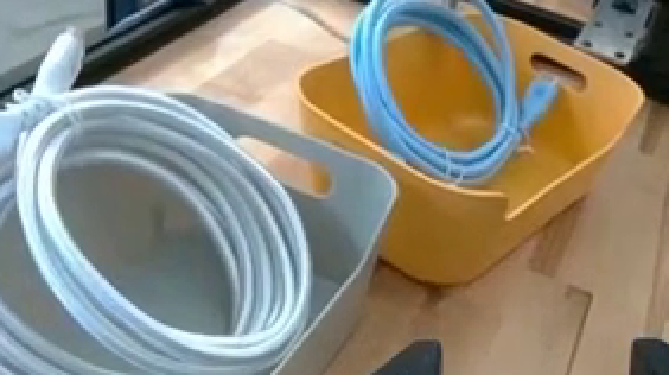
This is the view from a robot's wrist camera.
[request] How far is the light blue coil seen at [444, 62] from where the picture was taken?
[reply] about 552 mm
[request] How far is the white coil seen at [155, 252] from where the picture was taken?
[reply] about 425 mm
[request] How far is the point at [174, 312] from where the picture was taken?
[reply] about 398 mm
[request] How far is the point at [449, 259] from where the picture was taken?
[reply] about 423 mm
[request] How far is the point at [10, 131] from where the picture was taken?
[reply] about 311 mm
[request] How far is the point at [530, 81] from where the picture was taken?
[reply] about 550 mm
